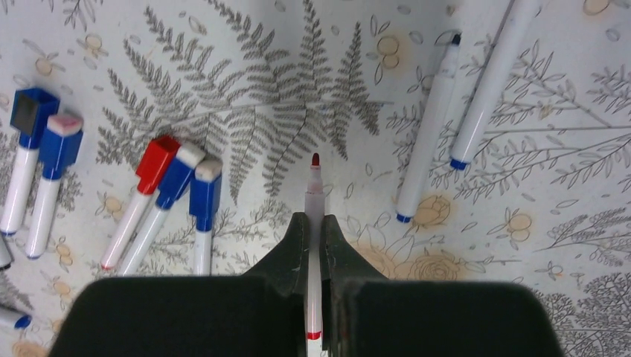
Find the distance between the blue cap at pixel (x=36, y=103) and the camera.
158 mm from the camera.
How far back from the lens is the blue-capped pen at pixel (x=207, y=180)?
Depth: 163 mm.
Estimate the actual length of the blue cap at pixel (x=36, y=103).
My estimate is 25 mm.
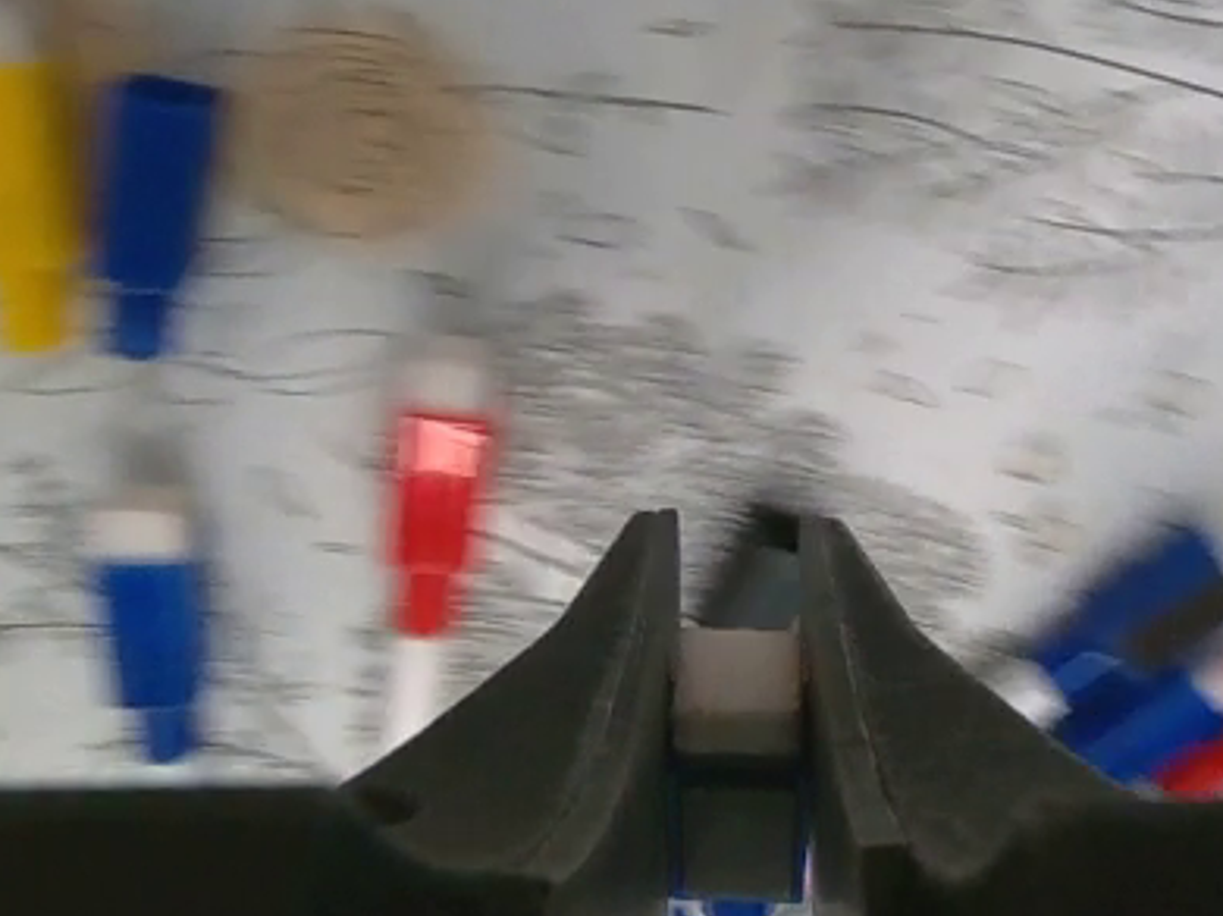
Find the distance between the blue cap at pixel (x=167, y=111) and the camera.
152 mm from the camera.
